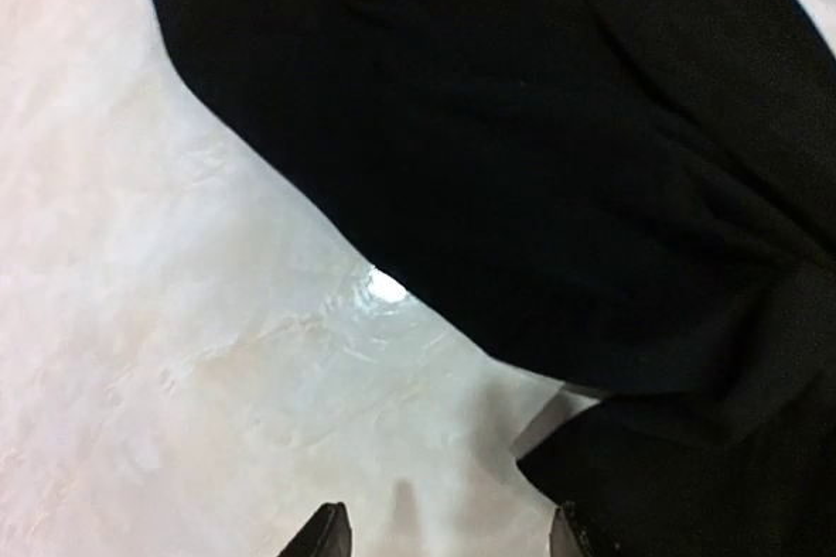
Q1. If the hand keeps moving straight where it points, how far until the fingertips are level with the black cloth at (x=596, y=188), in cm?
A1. 9.6 centimeters

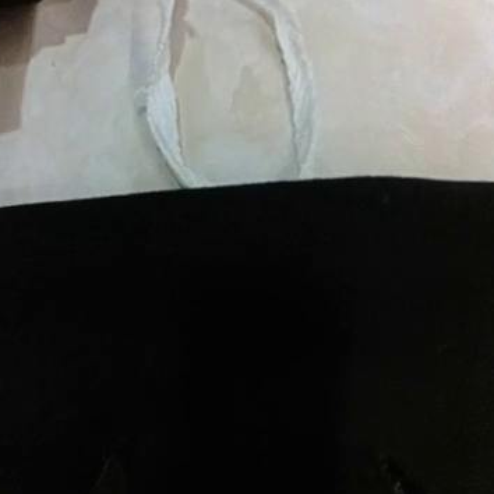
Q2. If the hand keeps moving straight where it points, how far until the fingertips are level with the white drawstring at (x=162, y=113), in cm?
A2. 6.7 centimeters

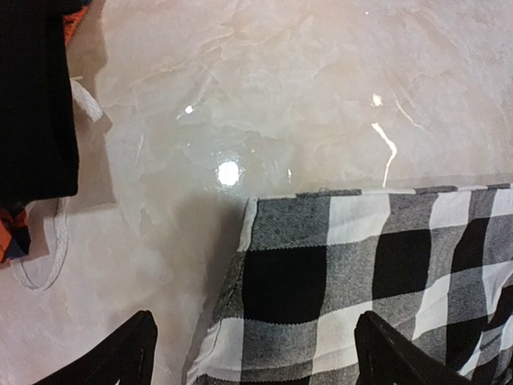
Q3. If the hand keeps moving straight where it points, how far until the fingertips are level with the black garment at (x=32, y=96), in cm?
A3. 1.4 centimeters

